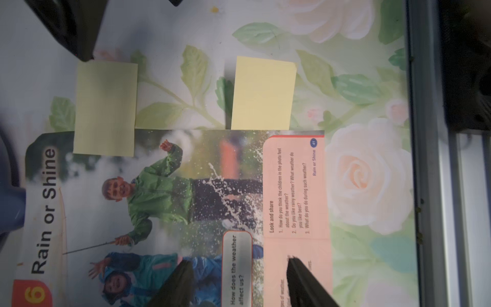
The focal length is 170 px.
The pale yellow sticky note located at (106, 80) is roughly 5.7 cm across.
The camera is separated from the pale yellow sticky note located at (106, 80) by 16.8 cm.
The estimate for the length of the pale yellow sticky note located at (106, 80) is 8.8 cm.
